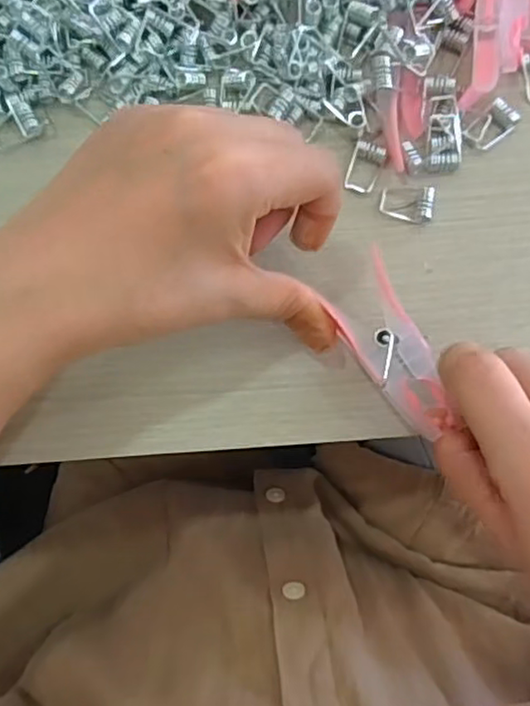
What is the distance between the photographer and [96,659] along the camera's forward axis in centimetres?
31.0

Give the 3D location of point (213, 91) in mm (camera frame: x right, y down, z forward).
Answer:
(-23, -117, 289)

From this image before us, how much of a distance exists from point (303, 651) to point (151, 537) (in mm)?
134

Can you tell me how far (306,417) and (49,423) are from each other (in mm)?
109

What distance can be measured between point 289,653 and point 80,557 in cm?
18.1

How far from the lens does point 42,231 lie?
0.663 feet

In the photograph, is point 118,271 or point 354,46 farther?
point 354,46

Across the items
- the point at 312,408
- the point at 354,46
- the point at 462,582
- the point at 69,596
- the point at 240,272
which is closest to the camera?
the point at 240,272

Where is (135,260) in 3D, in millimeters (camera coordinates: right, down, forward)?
(-41, -29, 200)

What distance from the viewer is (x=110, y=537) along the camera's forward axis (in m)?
0.396

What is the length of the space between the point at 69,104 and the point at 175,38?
56mm

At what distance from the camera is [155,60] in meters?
0.285

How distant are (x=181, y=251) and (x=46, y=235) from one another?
4.2 centimetres

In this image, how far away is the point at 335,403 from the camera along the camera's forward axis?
0.263 m

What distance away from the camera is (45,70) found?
286 millimetres

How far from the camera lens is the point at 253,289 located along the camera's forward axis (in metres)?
0.228

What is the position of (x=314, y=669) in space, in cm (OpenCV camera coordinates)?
(2.2, 13.8, 26.9)

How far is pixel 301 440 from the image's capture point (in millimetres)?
260

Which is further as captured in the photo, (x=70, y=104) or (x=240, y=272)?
(x=70, y=104)

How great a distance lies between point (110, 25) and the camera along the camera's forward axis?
0.917 ft

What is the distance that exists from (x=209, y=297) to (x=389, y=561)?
0.202 meters

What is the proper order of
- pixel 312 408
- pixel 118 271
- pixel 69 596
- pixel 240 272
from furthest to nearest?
pixel 69 596 > pixel 312 408 > pixel 240 272 > pixel 118 271

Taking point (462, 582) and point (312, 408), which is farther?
point (462, 582)
